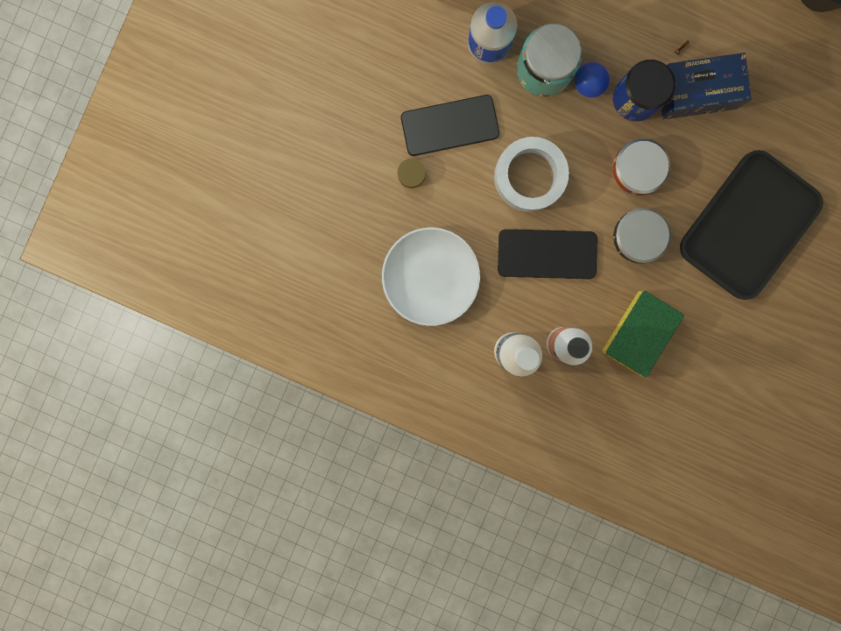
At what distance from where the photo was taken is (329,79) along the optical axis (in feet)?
5.410

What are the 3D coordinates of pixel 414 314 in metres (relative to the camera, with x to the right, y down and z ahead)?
(-0.009, -0.002, 1.636)

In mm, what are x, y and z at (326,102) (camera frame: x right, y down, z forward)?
(-148, -335, 1649)

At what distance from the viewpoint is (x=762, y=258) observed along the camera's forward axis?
1649 mm

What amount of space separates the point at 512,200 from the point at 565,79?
0.196 meters

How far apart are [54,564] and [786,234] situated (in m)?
1.770

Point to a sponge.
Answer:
(643, 333)

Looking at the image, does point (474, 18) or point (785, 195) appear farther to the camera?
point (785, 195)

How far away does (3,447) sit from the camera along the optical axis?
2423mm

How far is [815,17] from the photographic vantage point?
1648mm

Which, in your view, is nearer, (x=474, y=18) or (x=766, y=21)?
(x=474, y=18)

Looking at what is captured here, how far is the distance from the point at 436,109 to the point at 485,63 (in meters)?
0.107

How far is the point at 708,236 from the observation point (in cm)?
164.9

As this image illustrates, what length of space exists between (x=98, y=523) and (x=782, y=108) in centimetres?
173.0

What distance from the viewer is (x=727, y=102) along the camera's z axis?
1.571 m

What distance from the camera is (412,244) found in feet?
5.374

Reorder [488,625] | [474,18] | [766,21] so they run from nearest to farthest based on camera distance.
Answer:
[474,18] < [766,21] < [488,625]

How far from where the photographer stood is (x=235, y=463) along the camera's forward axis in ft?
7.952
